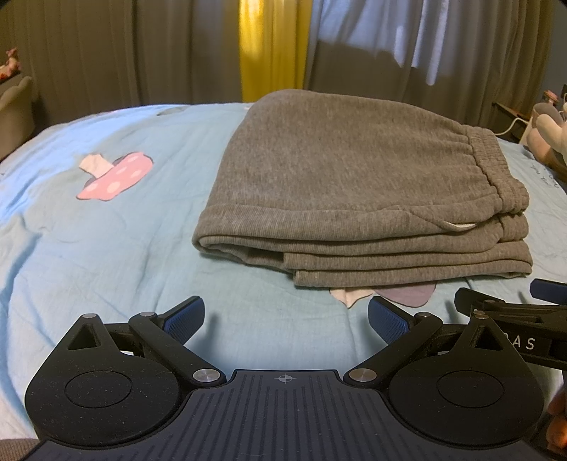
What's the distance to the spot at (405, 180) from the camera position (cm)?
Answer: 23.5
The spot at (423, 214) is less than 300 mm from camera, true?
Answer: yes
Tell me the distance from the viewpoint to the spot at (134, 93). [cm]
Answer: 88.6
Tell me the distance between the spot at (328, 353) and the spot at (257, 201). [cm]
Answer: 12.4
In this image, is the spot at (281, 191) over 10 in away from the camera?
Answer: no
